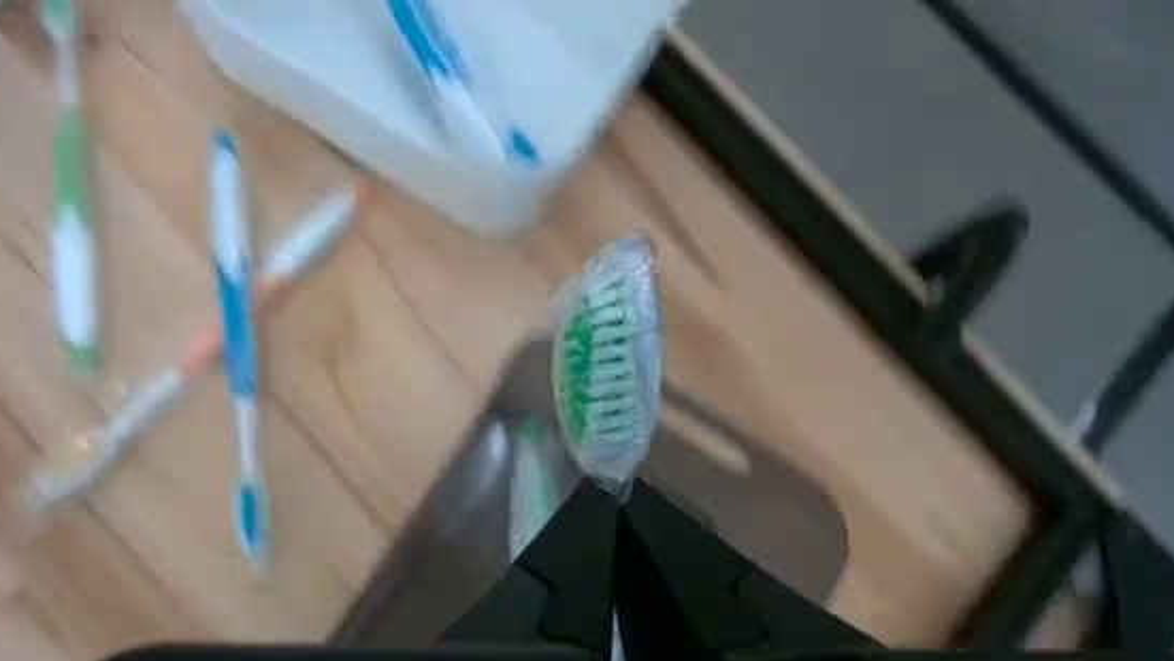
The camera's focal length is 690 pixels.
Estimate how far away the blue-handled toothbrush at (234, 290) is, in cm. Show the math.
Physical size ≈ 18.9 cm
Opposite edges: (223, 132), (256, 573)
Apparent size = √((256 - 223)² + (573 - 132)²) = 442 px
Depth = focal length · physical size / apparent size = 690 · 18.9 / 442 = 29.5 cm
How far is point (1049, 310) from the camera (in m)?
1.358
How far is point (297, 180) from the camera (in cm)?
31.9
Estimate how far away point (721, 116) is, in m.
0.352
